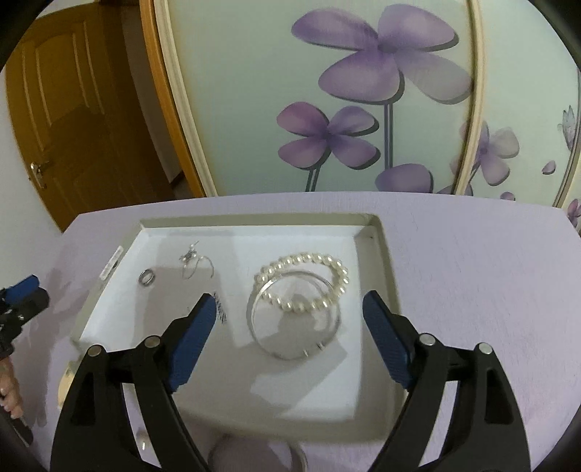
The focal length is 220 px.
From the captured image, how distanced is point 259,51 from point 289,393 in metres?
0.616

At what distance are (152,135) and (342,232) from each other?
77.27 inches

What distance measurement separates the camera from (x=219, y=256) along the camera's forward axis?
0.736 feet

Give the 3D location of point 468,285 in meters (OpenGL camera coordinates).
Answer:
(0.168, -0.047, -0.157)

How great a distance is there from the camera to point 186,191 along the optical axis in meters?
1.974

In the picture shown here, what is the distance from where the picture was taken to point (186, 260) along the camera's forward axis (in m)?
0.225

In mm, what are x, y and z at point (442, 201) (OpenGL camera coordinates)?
(205, 45, -248)

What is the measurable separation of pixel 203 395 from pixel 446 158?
74.0cm

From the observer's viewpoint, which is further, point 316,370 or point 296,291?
point 296,291

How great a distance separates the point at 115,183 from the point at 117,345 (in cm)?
148.7

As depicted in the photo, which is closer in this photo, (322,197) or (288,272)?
(288,272)

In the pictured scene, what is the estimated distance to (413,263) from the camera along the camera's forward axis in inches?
7.44

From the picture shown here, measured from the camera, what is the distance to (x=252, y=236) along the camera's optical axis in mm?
237

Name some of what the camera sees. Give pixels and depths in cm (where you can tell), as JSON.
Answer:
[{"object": "pale green sliding panel", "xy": [254, 73], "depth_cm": 44.0}, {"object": "lilac table", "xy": [472, 254], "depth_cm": 18.0}, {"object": "wooden door", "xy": [73, 127]}]

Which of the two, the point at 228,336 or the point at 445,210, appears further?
the point at 445,210

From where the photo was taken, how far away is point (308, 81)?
0.446m

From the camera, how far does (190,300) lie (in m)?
0.187

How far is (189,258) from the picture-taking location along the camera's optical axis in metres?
0.227
